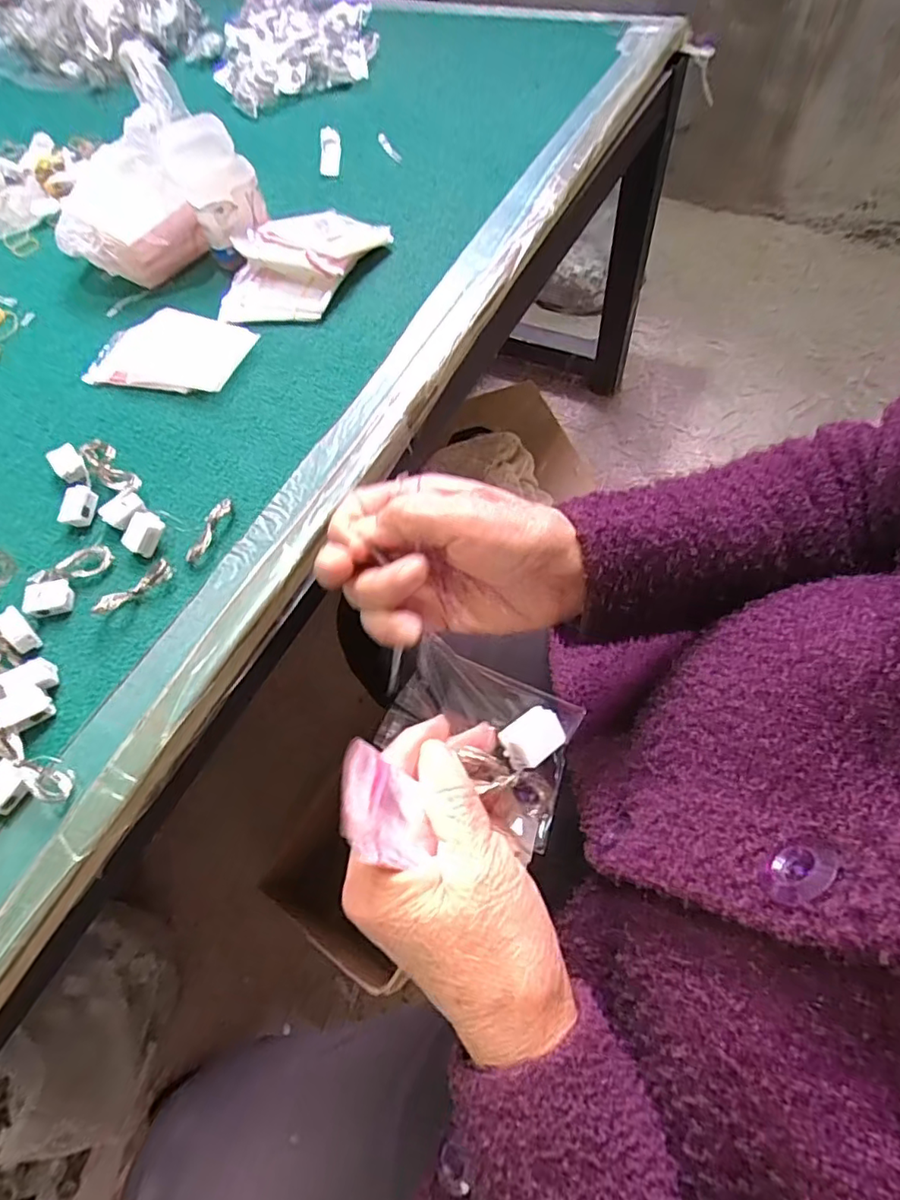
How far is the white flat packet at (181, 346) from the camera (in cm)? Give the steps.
Edge pixels: (82, 379), (258, 335)
True size ≈ 15.7 cm
Apparent size = √((258 − 82)² + (379 − 335)²) = 181 px
Focal length ≈ 570 px
Depth = focal length × true size / apparent size = 570 × 15.7 / 181 = 49.4 cm
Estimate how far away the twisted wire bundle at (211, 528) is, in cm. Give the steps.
Edge pixels: (230, 499), (190, 565)
True size ≈ 5.4 cm
Apparent size = √((230 − 190)² + (565 − 499)²) = 77 px
Depth = focal length × true size / apparent size = 570 × 5.4 / 77 = 40.0 cm
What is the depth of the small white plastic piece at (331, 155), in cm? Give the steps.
Edge pixels: (330, 126), (329, 178)
True size ≈ 5.6 cm
Apparent size = √((330 − 329)² + (178 − 126)²) = 52 px
Depth = focal length × true size / apparent size = 570 × 5.6 / 52 = 61.4 cm
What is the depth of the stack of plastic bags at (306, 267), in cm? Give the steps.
Edge pixels: (232, 245), (393, 239)
True size ≈ 14.8 cm
Apparent size = √((393 − 232)² + (245 − 239)²) = 161 px
Depth = focal length × true size / apparent size = 570 × 14.8 / 161 = 52.4 cm
